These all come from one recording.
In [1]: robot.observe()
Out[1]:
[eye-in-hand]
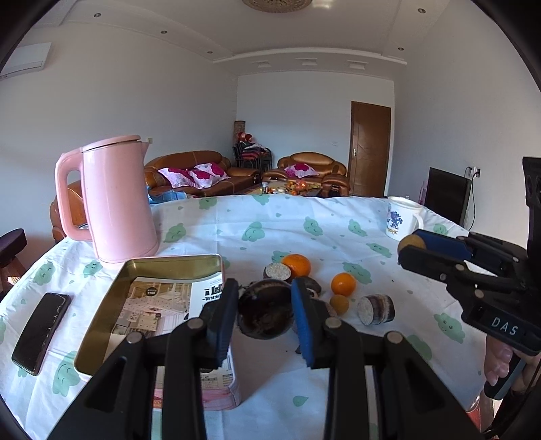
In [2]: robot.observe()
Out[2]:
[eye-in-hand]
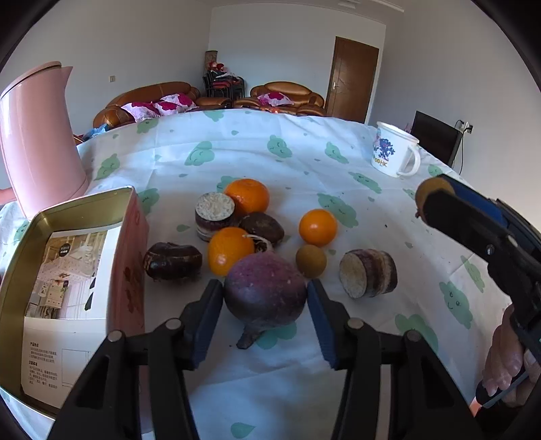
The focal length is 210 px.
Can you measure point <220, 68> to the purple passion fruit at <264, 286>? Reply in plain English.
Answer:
Around 444.6 centimetres, point to point.
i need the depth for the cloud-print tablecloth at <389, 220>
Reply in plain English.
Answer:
I'd estimate 23.9 centimetres.
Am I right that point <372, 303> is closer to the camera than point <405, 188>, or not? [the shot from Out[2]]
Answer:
Yes
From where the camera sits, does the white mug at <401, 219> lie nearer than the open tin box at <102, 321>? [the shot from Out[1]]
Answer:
No
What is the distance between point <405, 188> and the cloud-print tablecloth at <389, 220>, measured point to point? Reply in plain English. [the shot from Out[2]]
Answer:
Best guess: 15.5 centimetres.
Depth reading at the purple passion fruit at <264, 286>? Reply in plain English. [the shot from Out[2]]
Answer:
It's about 10.5 centimetres away.
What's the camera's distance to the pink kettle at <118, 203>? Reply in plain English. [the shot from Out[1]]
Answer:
Estimated at 28.3 centimetres.
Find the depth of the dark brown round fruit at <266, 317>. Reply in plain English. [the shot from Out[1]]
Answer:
11.6 centimetres from the camera.
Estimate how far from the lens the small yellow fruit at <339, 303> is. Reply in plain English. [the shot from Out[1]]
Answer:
Estimated at 23.6 centimetres.
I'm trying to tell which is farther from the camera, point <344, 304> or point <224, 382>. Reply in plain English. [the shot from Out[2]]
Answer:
Point <344, 304> is further.
